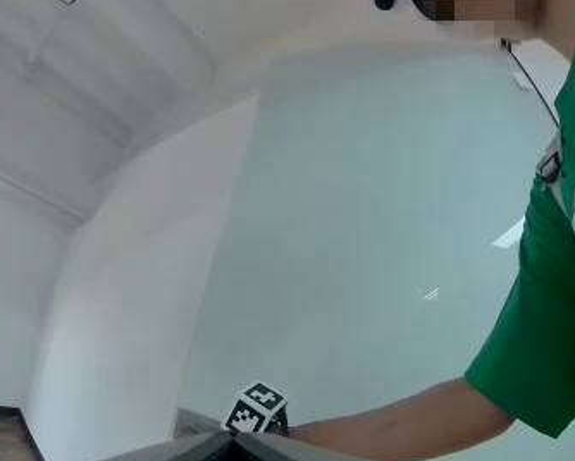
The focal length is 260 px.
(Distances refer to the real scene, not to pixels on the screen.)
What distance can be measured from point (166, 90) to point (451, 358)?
9.489 feet

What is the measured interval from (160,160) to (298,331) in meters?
1.597

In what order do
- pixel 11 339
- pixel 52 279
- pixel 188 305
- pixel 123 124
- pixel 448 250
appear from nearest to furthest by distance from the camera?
pixel 448 250, pixel 188 305, pixel 11 339, pixel 52 279, pixel 123 124

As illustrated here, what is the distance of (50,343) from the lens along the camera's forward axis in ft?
4.460

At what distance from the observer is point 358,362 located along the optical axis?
1.916 feet

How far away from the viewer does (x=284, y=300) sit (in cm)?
75.4

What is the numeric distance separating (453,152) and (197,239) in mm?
996

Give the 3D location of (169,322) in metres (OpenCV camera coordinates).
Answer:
(-0.471, 0.357, 0.918)

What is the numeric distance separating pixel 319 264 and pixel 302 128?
0.650 meters

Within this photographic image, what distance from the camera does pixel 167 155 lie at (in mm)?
1714

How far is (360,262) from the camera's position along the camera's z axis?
0.726m

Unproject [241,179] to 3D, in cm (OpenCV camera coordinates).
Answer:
(-19.2, -22.4, 114.4)

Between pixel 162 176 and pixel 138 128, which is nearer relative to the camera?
pixel 162 176

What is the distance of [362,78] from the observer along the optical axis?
115.8 cm

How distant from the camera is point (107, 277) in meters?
1.328

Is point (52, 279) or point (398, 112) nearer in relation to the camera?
point (398, 112)

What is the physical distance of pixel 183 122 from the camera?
6.311 feet

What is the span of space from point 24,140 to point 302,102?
2.416 metres

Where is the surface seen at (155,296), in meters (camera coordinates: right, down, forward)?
(-0.588, 0.278, 1.035)

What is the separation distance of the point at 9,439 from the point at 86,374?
1201 mm

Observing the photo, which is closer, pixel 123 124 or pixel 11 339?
pixel 11 339

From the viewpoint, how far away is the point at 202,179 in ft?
4.393

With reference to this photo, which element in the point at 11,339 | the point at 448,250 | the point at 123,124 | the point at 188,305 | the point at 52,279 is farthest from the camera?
the point at 123,124
